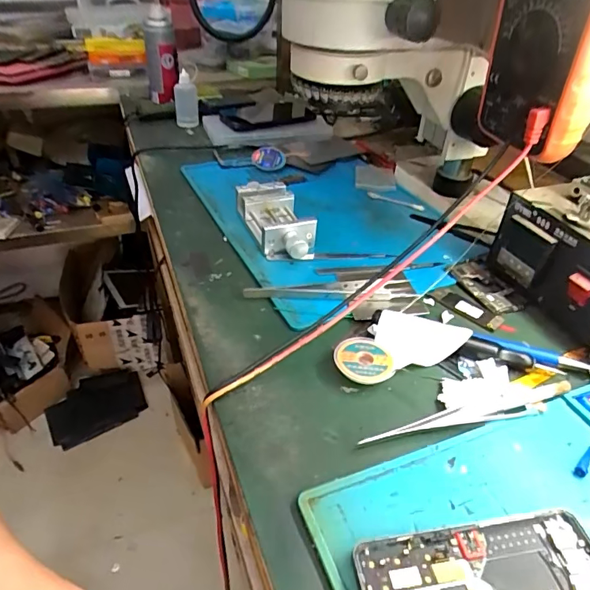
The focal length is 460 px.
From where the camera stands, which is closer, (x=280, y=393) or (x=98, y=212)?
(x=280, y=393)

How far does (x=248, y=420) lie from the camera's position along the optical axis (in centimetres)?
30.9

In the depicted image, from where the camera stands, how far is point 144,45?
813mm

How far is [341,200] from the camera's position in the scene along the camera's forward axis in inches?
22.18

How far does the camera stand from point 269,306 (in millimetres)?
403

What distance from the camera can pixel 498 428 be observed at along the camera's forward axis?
12.12 inches

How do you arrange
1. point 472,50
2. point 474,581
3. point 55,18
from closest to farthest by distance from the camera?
1. point 474,581
2. point 472,50
3. point 55,18

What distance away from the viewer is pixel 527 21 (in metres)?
0.308

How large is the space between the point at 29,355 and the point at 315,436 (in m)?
1.120

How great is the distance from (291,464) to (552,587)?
0.148 meters

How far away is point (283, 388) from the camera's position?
330 mm

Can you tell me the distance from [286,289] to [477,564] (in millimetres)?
245

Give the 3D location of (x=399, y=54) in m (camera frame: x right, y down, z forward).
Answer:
(0.091, -0.210, 0.401)

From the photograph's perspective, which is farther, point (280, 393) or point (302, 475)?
point (280, 393)

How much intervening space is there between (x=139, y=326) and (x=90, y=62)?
64.3 centimetres

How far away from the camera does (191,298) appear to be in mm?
406

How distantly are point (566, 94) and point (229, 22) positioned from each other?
84.6cm

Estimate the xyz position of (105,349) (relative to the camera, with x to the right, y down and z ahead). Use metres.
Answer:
(-0.516, 0.148, 1.250)

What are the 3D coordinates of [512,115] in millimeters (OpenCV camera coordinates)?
(163, -135, 344)

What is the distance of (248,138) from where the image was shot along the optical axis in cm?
69.2

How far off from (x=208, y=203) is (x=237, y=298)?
0.187 m

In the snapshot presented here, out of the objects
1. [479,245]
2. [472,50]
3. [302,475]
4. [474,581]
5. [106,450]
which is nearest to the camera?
[474,581]

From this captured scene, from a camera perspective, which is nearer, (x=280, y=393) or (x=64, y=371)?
(x=280, y=393)
